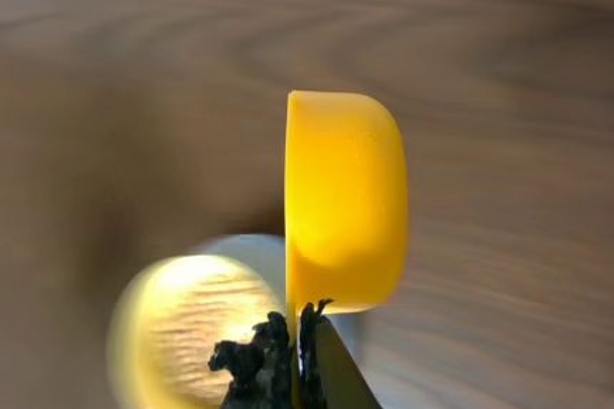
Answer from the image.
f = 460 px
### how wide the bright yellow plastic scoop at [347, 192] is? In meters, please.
0.032 m

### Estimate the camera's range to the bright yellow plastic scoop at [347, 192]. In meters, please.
0.114 m

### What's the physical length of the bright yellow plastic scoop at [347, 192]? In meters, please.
0.058 m

